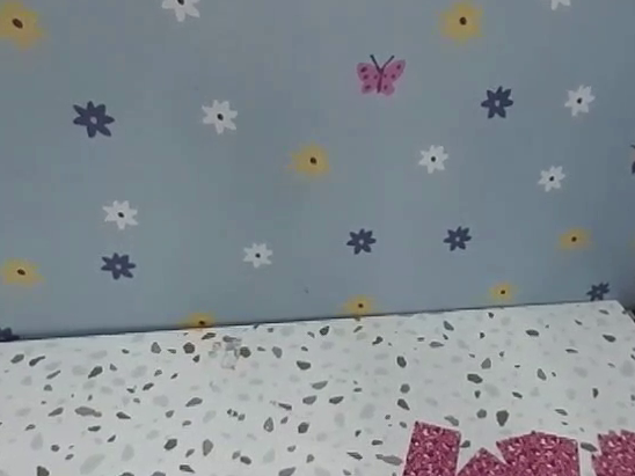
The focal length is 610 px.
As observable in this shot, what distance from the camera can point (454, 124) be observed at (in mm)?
714

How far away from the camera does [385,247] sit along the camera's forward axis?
79.7 cm

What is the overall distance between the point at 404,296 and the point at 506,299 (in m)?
0.158

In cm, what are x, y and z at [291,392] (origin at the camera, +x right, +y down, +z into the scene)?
(-3.0, 18.9, 73.9)

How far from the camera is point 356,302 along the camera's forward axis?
841mm

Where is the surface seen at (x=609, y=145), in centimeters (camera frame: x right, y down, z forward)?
(37.3, -11.8, 75.7)

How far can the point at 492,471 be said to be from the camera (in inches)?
25.74

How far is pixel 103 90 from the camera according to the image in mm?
651

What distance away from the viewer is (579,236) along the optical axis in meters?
0.829

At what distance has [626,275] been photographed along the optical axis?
2.917 feet

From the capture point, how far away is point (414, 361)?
2.579 ft

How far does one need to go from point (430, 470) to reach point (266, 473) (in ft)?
0.591

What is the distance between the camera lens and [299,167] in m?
0.720

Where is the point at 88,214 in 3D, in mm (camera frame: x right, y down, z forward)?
(-253, -24, 721)

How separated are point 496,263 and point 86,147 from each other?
20.93 inches
